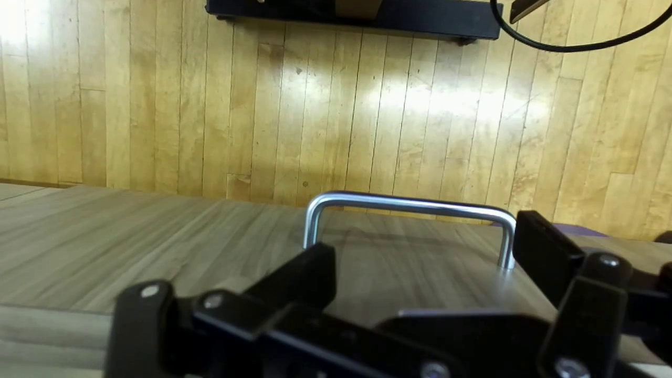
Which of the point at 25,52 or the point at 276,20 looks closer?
the point at 276,20

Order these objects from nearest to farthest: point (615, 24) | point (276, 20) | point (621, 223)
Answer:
1. point (276, 20)
2. point (615, 24)
3. point (621, 223)

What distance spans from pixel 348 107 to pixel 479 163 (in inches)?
13.51

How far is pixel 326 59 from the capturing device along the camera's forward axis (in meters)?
0.882

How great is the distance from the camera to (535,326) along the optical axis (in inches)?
3.51

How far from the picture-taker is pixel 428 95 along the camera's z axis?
89.5 centimetres

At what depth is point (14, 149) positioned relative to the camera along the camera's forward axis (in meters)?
0.921

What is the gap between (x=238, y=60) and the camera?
884mm

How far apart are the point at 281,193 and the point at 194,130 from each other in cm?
25.5

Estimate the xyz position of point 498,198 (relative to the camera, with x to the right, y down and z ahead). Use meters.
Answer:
(0.389, 0.035, 0.939)

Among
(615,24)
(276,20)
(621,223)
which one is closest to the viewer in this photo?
(276,20)

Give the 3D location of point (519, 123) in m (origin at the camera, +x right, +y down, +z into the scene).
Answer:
(0.425, -0.145, 0.906)

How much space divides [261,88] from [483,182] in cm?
57.8

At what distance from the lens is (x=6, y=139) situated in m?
0.917

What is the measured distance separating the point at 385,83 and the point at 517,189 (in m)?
0.415

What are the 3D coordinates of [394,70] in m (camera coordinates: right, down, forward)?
(0.127, -0.264, 0.885)

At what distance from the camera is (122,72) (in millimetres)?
891

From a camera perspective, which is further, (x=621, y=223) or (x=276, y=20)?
(x=621, y=223)

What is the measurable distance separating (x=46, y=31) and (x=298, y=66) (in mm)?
579

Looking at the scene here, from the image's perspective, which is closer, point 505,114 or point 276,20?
point 276,20

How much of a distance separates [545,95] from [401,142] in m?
0.351

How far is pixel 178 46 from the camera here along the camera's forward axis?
88.0cm

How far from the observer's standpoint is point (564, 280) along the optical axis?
125 mm
